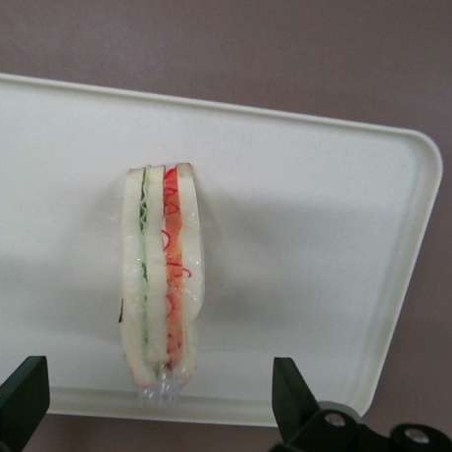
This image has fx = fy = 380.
Operator: When resizing the outline of the cream tray at 3,196 to match the sandwich, would a scale factor above 1 be an error?
A: no B: yes
Robot: B
Operator: In a list sorted by decreasing x-coordinate, would an object exactly at the image centre come before or after the cream tray at 3,196?
A: before B: after
Robot: A
Operator: If the sandwich and the cream tray at 3,196 were each packed in a box cut exactly to size, which box would the sandwich go into, the bigger box or the smaller box?
A: the smaller box B: the bigger box
Robot: A
